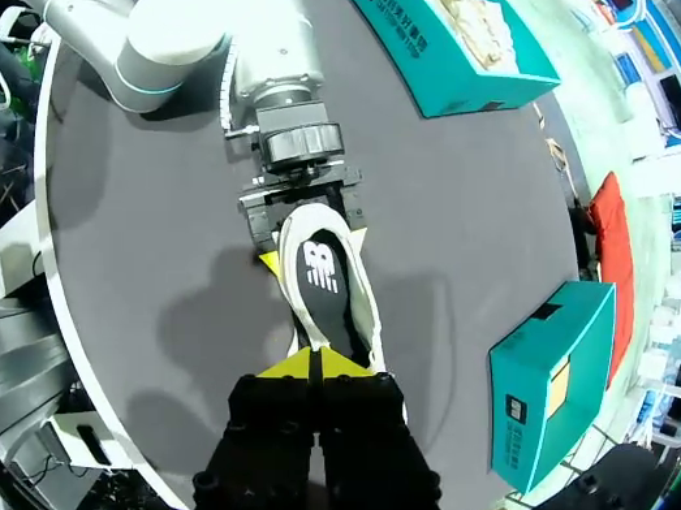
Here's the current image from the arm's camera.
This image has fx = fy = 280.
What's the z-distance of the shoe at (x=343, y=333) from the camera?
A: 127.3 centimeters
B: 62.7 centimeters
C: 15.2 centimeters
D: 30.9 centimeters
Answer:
D
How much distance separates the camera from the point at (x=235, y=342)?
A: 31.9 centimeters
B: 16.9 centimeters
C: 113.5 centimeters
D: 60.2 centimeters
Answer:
A
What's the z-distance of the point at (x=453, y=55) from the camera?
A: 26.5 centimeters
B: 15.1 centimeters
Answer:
A
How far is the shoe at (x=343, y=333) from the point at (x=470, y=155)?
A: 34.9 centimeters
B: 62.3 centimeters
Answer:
A
